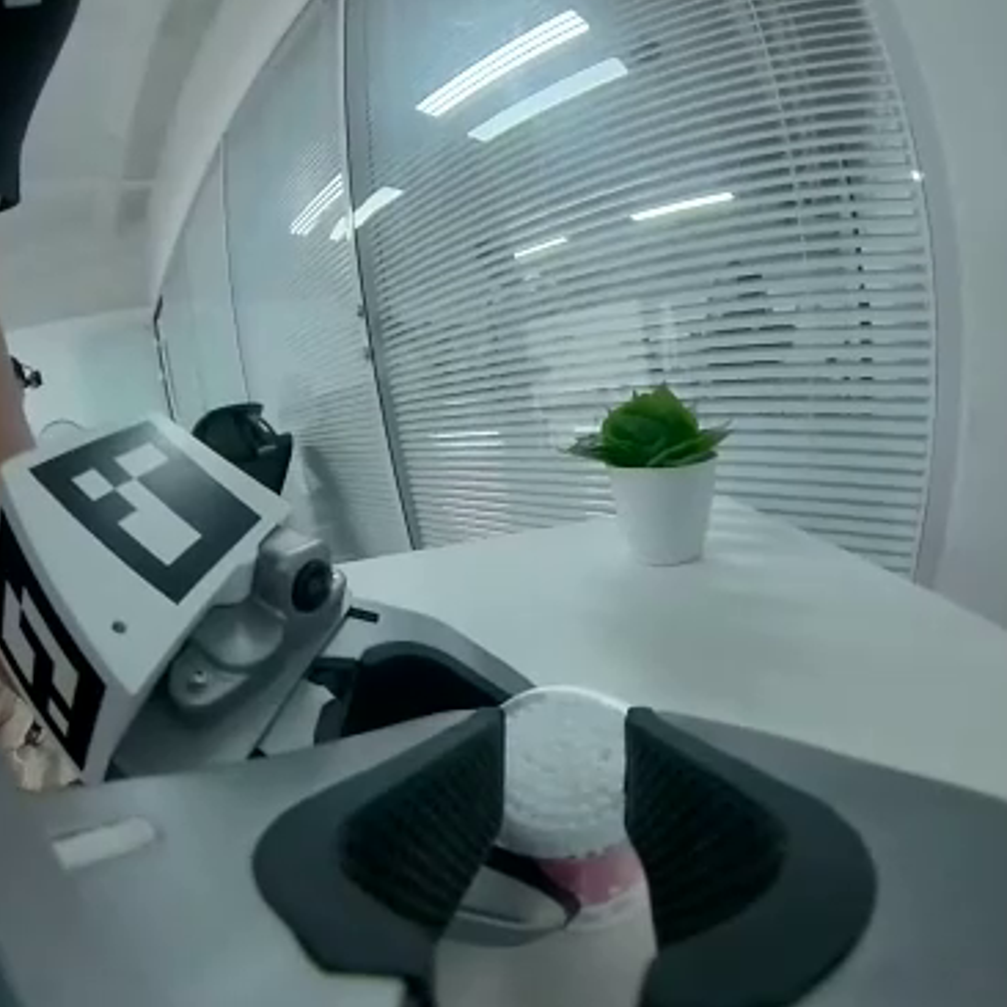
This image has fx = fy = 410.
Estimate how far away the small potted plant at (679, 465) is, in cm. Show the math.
Actual size ≈ 11.6 cm
Edge pixels: (617, 507), (725, 436)
Size in the image = √((725 - 617)² + (507 - 436)²) = 129 px
Depth = focal length · actual size / size in the image = 410 · 11.6 / 129 = 36.9 cm
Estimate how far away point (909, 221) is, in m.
0.36
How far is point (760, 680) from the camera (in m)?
0.23
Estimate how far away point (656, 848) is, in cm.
8.1
